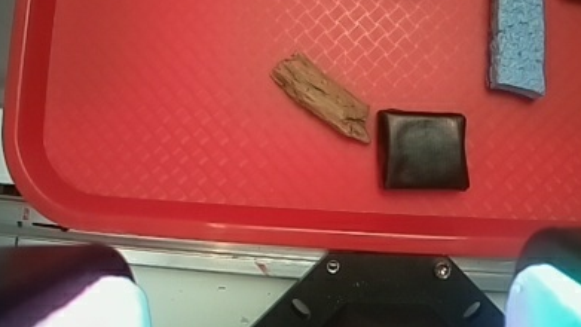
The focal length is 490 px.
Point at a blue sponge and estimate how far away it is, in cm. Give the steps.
Position in the image: (517, 42)
Edge pixels: (491, 32), (544, 32)
Apparent size = 544 - 491 = 53 px
True size: about 2.9 cm
Distance from the camera = focal length * true size / apparent size = 490 * 2.9 / 53 = 26.8 cm
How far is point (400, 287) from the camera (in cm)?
26.6
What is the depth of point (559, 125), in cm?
28.1
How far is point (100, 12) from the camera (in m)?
0.298
